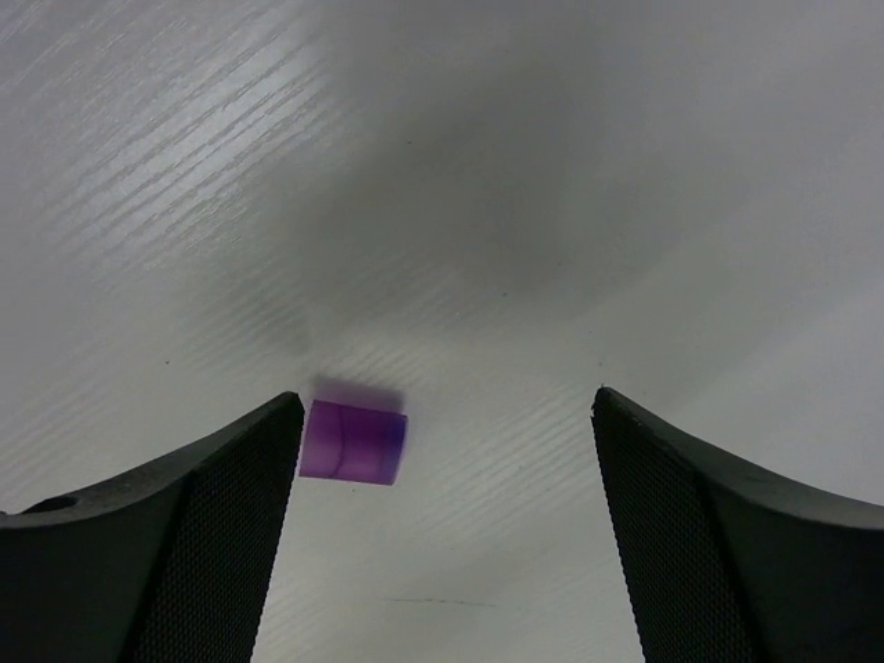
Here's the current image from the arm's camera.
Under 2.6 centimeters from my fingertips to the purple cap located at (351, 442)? No
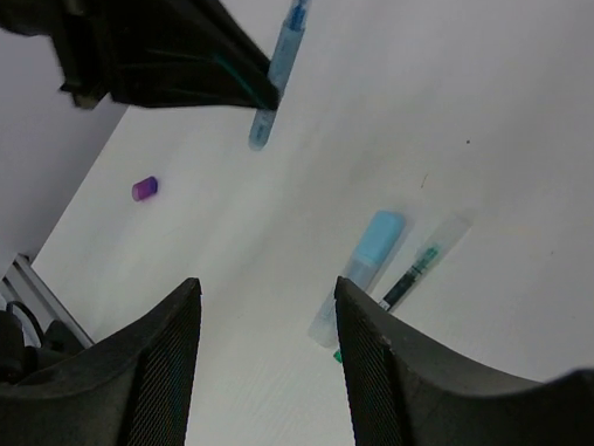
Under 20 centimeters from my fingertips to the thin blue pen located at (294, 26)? Yes
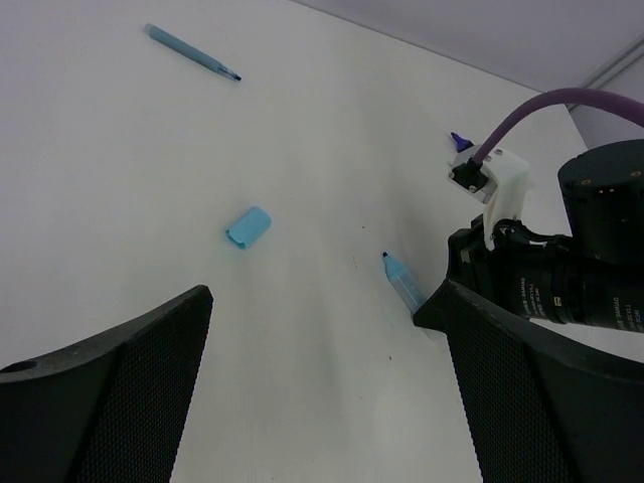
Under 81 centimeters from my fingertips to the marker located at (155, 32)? Yes
